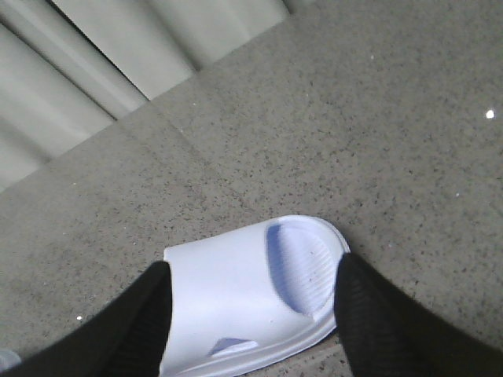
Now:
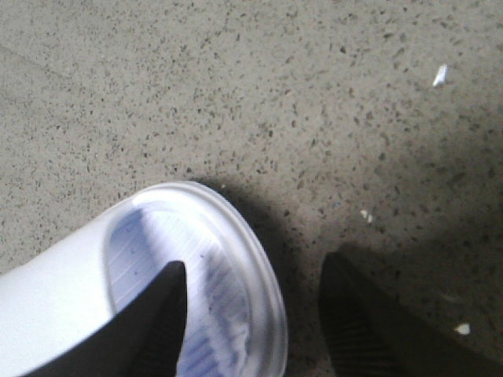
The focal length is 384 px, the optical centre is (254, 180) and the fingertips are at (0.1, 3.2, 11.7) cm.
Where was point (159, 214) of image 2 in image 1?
[290, 230]
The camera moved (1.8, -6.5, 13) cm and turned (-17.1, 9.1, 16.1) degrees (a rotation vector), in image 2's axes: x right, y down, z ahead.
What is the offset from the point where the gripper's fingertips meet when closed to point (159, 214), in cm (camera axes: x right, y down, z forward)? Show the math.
Match in image 1: (290, 230)
Lens distortion: small
With the camera's turn undone = (290, 230) rotated by (17.1, -9.1, -16.1) degrees = (226, 112)
Disparity in y = 112 - 214 = -102 px
Pixels from centre = 112 - 180 = -68 px
Depth = (focal length * move down - pixels from centre * move ahead) / disparity = (384 * (-6.5) - (-68) * 13) / (-102) = (-2496 - (-884)) / (-102) = -1612 / (-102) = 15.8 cm
Right of the camera = (x - centre x) * depth / focal length = (159 - 254) * 15.8 / 384 = -3.9 cm
Down from the camera = (y - centre y) * depth / focal length = (214 - 180) * 15.8 / 384 = 1.4 cm
From the fingertips = (right, down, depth) - fingertips = (-3.9, 1.4, 15.8) - (0.1, 3.2, 11.7) = (-4.0, -1.8, 4.1) cm
Between the fingers? no
